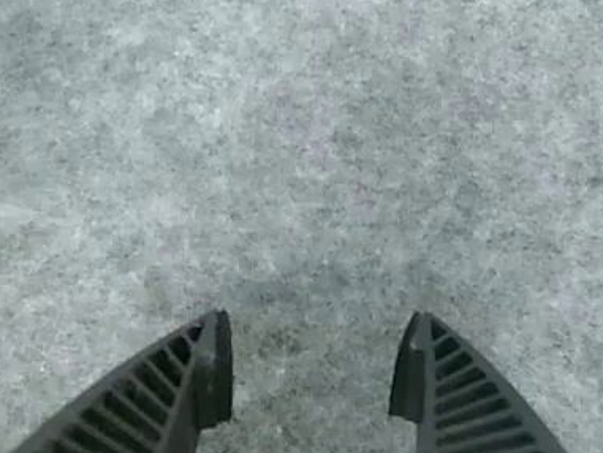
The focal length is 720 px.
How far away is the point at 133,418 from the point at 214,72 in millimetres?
107

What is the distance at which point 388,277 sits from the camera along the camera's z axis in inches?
6.48

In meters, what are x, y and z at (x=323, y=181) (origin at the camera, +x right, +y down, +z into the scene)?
(0.005, -0.011, 0.173)

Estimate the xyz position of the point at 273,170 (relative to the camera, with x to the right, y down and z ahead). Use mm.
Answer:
(-7, -14, 173)

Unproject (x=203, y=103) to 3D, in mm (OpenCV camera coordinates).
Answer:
(-25, -31, 179)

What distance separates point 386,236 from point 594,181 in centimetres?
5.3

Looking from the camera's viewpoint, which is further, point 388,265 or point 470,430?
point 388,265

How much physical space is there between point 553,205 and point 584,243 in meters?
0.011

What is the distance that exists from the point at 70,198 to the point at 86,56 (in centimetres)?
4.0

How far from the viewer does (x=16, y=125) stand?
17.4 centimetres

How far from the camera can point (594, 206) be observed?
174mm

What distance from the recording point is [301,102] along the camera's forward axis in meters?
0.181

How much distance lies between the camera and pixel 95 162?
0.563ft

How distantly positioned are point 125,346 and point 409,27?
10.9 cm

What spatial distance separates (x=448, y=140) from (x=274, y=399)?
0.251 ft

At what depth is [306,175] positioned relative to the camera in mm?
173

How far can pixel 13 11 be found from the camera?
7.36 inches

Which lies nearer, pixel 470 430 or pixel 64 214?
pixel 470 430

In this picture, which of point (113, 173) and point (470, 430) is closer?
point (470, 430)

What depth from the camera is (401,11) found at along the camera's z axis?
0.633 feet

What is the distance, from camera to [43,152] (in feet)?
0.564
